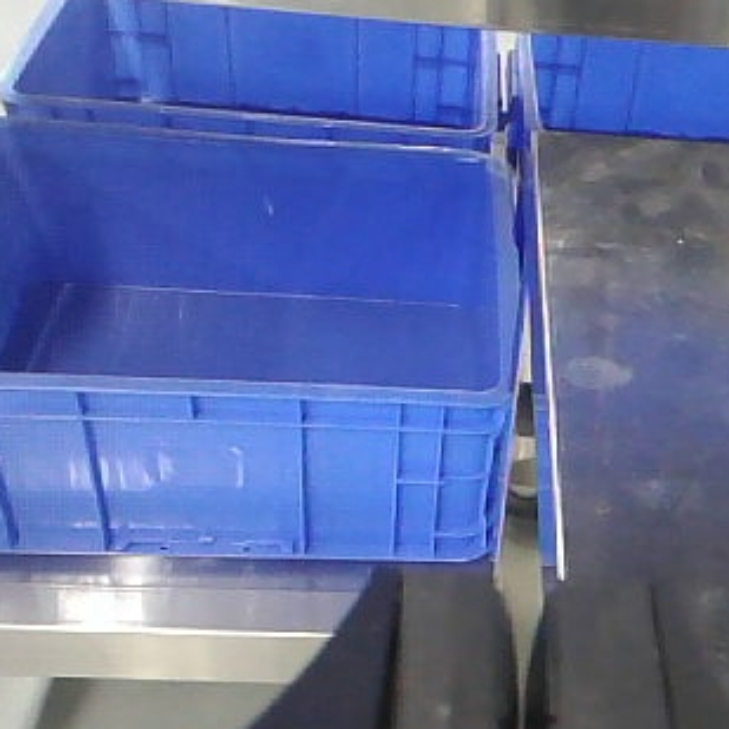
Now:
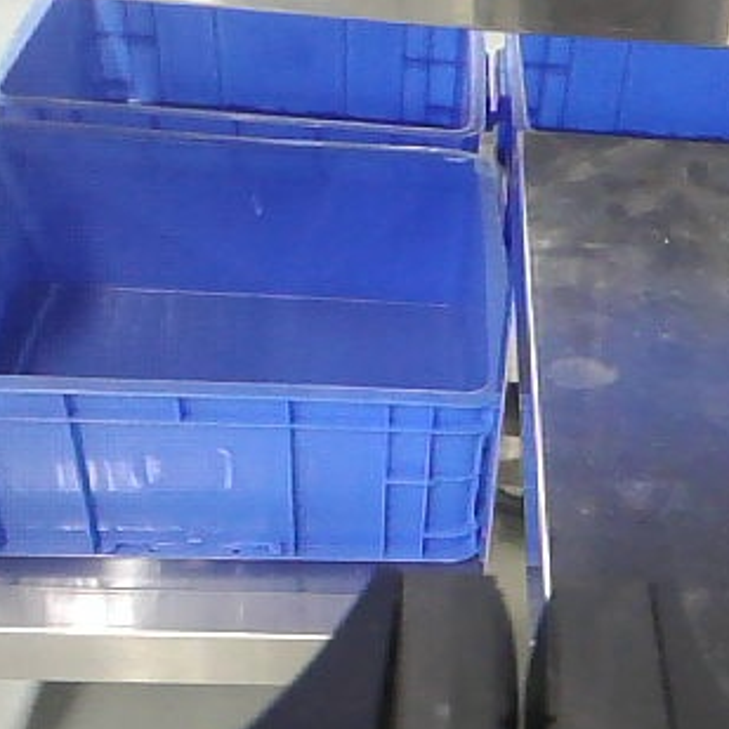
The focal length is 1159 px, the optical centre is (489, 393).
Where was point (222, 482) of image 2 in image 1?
[234, 481]
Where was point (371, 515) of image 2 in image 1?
[382, 514]
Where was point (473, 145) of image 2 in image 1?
[484, 145]
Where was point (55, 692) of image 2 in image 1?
[65, 689]
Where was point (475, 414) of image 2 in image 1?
[486, 413]
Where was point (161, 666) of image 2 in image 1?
[172, 664]
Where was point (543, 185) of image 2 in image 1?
[558, 185]
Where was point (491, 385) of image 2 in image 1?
[504, 385]
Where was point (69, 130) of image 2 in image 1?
[83, 130]
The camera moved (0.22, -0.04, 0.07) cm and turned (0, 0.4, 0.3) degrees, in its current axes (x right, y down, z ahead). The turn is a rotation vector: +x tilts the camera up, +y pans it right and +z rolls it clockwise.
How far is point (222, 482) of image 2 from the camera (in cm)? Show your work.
Match in image 1: (234, 481)
Lens distortion: small
Without the rotation = (234, 481) rotated by (0, -0.4, -0.3) degrees = (226, 482)
Disparity in x = 226 - 222 = 4 px, too small to triangulate
Estimated depth ~ 78.5 cm
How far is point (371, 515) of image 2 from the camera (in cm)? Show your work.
Match in image 1: (382, 514)
Lens distortion: small
Without the rotation = (382, 514) rotated by (0, -0.4, -0.3) degrees = (374, 515)
Disparity in x = 374 - 371 = 3 px, too small to triangulate
Estimated depth ~ 81.9 cm
